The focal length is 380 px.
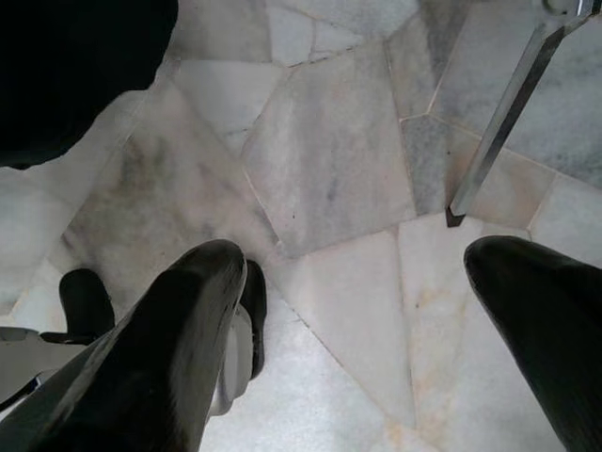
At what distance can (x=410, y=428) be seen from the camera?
0.647 metres

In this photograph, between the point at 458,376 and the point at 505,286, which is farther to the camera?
the point at 458,376

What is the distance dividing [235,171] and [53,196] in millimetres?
309

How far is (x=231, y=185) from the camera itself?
0.642 meters

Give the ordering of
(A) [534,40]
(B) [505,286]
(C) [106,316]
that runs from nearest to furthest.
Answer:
(B) [505,286] → (A) [534,40] → (C) [106,316]

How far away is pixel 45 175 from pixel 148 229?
0.194 metres

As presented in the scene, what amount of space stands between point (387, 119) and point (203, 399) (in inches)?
24.66

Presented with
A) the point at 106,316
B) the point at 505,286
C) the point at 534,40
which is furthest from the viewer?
the point at 106,316

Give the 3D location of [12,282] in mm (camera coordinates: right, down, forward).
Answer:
(-485, 101, 633)

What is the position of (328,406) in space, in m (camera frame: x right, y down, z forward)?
(0.047, 0.311, 0.642)

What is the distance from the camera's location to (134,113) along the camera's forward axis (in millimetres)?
638

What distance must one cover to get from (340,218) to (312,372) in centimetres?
26.4

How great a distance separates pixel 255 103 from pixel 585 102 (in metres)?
0.573

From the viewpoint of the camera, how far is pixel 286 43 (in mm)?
644

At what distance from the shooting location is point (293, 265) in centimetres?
64.3

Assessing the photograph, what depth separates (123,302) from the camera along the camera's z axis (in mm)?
638

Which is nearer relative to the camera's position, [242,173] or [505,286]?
[505,286]

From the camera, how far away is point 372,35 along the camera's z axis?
646 mm

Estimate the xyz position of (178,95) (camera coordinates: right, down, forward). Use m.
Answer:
(-0.208, -0.216, 0.641)

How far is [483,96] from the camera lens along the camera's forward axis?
2.127ft

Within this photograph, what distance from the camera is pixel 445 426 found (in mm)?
649

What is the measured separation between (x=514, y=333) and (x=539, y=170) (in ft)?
2.256
